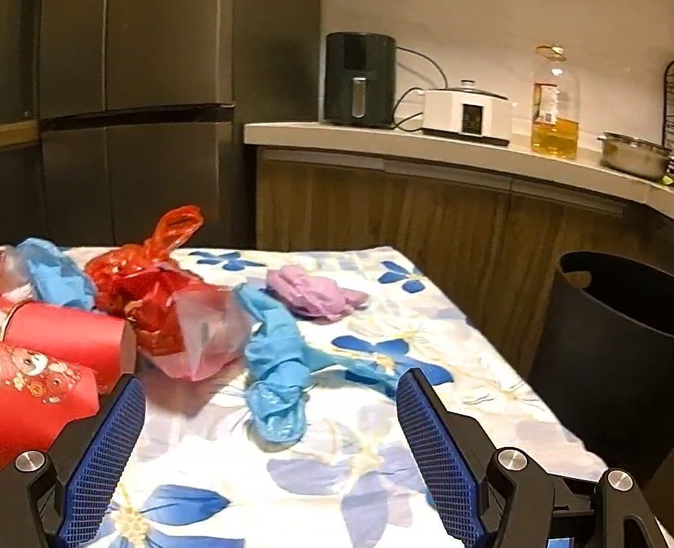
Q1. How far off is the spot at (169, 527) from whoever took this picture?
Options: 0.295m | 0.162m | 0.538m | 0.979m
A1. 0.162m

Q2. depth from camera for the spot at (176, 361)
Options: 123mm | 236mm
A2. 236mm

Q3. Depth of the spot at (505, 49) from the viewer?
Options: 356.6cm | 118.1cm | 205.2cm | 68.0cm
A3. 118.1cm

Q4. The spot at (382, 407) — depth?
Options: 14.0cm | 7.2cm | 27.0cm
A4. 27.0cm

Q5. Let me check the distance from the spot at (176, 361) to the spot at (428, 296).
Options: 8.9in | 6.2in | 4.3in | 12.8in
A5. 12.8in

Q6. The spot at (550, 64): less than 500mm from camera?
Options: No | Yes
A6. No

